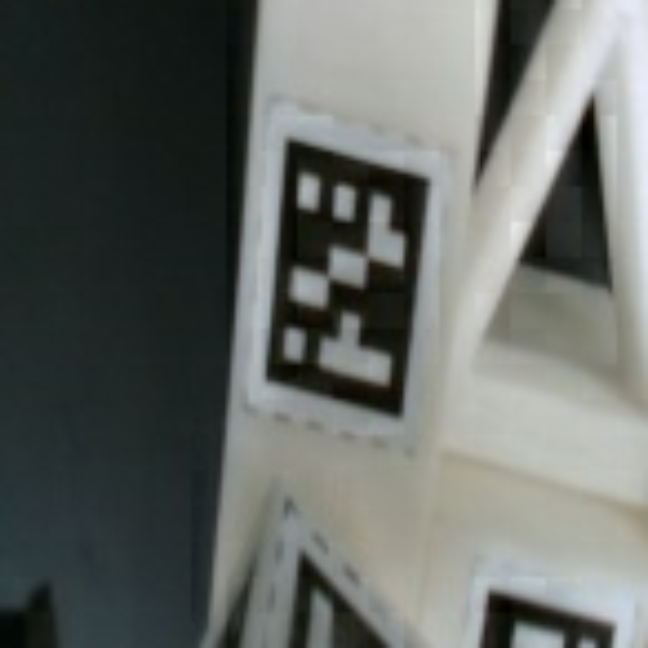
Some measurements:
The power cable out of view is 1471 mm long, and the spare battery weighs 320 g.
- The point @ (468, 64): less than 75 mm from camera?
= Nope.
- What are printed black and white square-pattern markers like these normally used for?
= They are normally used to let a camera identify an object and work out its position and orientation.
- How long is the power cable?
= 1471 mm
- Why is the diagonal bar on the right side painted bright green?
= The diagonal bar isn't green; it is a whitish cream colour.
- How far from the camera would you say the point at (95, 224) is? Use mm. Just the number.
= 197
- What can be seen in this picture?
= There are square-patterned black and white markers, a pale structure with slanted bars, and a dark area on the left.
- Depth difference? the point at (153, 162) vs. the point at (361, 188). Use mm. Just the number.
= 95
